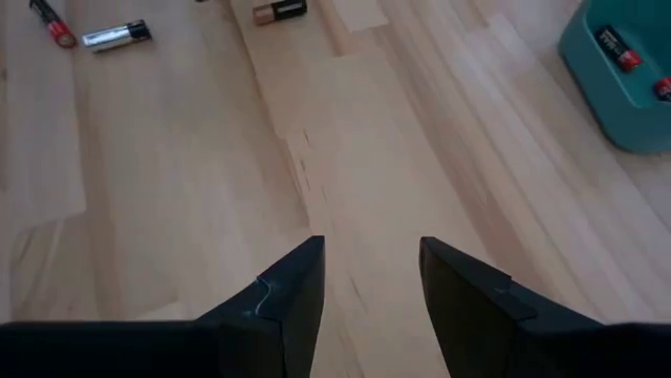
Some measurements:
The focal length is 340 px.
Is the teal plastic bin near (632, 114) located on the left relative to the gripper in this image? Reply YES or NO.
NO
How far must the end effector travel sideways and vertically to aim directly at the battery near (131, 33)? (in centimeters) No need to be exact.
left: 18, then up: 8
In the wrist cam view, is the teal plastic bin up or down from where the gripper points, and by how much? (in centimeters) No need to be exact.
up: 2
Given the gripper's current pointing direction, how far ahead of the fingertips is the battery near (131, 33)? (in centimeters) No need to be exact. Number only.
21
